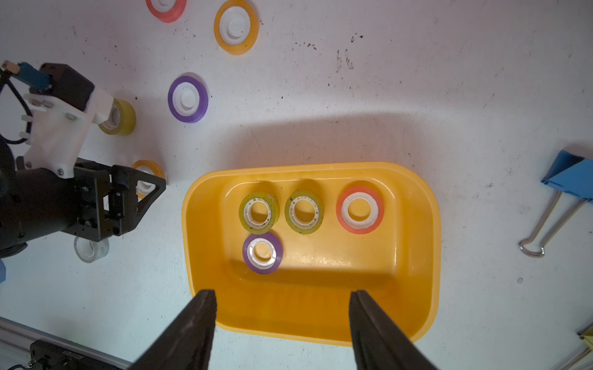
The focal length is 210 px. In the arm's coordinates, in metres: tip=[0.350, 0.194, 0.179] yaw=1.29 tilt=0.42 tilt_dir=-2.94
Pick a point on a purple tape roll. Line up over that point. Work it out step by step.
Purple tape roll: pixel (196, 113)
Going straight down, the gripper lands at: (316, 219)
Gap right in the image ≈ -0.155 m
Gap up in the image ≈ 0.118 m
Image right, in the arm's axes = (cos(yaw), sin(yaw)) = (cos(1.29), sin(1.29)) = (0.277, 0.961)
Image up, in the arm's axes = (-sin(yaw), cos(yaw)) = (-0.961, 0.277)
Move = gap right × image right + gap up × image up = -0.155 × (0.277, 0.961) + 0.118 × (-0.961, 0.277) = (-0.156, -0.116) m
Goal = tip + move = (0.350, 0.194) + (-0.156, -0.116) = (0.194, 0.078) m
Distance to move = √((-0.156)² + (-0.116)²) = 0.194 m
Already lined up (within 0.02 m)? 0.194 ≥ 0.02, so no
